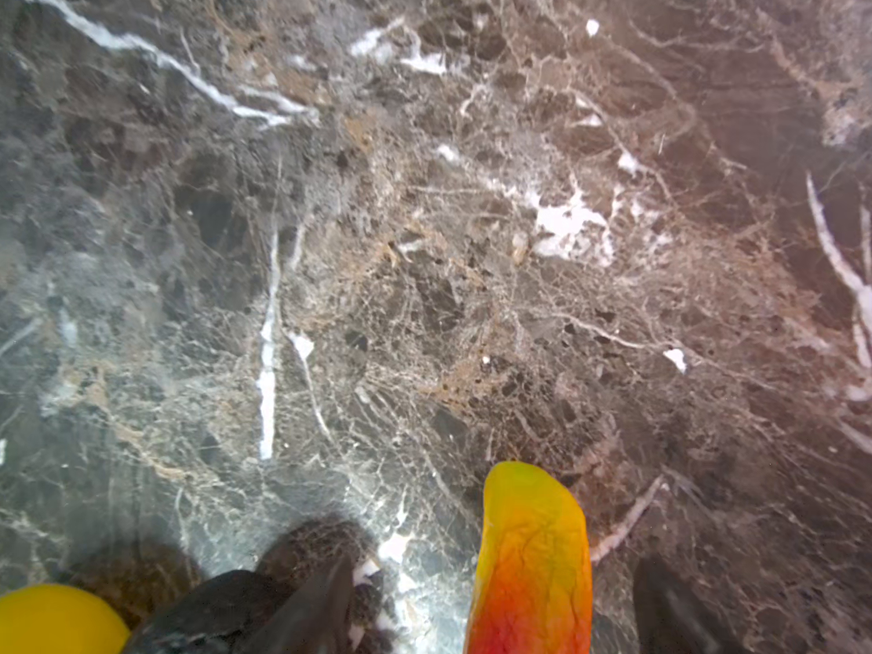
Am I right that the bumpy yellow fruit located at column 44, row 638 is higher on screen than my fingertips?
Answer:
no
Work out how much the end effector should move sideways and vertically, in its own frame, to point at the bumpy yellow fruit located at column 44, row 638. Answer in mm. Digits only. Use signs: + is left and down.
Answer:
132, 36
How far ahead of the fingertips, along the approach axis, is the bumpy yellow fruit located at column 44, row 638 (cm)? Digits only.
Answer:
0.7
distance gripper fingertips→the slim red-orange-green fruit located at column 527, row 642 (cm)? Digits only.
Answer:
1.8
